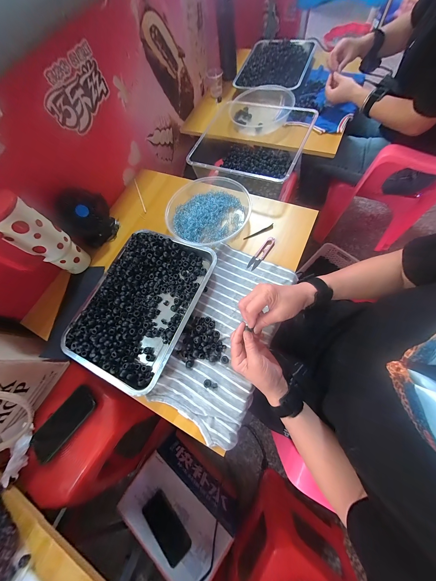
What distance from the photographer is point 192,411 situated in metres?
0.382

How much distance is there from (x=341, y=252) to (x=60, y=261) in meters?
1.082

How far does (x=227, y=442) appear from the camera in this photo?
1.165 feet

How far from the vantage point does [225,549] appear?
54.8cm

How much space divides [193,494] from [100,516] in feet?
0.977

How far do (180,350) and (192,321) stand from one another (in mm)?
67

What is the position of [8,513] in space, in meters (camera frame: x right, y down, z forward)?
(-0.421, 0.449, 0.391)

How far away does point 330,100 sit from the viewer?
68.2cm

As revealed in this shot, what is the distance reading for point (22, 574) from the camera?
1.145ft

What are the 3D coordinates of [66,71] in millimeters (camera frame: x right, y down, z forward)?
(-327, -471, 418)

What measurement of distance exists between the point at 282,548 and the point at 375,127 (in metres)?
1.339

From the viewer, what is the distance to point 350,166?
28.26 inches

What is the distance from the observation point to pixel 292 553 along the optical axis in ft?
1.585

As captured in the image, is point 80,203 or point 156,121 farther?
point 156,121

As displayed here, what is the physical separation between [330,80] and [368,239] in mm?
726

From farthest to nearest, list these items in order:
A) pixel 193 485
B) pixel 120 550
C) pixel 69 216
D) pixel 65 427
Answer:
pixel 120 550 > pixel 193 485 > pixel 65 427 > pixel 69 216

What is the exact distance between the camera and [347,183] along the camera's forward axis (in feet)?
2.531

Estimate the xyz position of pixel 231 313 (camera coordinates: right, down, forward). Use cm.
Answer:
(3.0, 5.3, 44.2)

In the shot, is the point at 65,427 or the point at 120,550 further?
the point at 120,550

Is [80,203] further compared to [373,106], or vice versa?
[373,106]

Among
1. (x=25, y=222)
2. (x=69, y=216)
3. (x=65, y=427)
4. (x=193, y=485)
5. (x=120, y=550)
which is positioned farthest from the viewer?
(x=120, y=550)

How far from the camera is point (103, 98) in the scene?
1.637 feet

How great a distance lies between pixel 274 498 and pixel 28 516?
65.5cm
